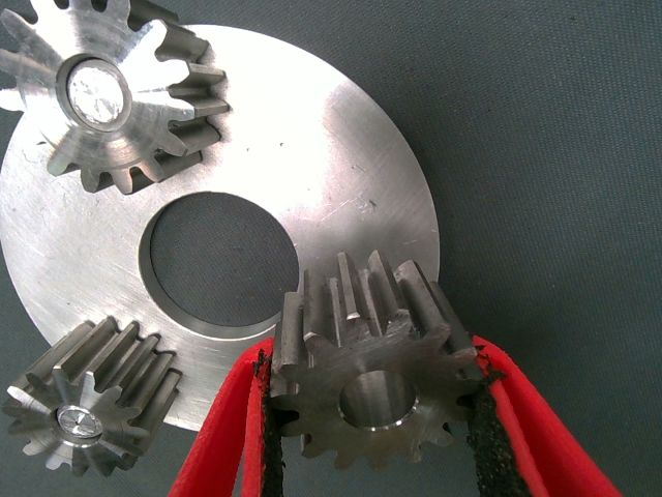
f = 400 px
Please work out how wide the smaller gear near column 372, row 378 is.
About 1.5 inches.
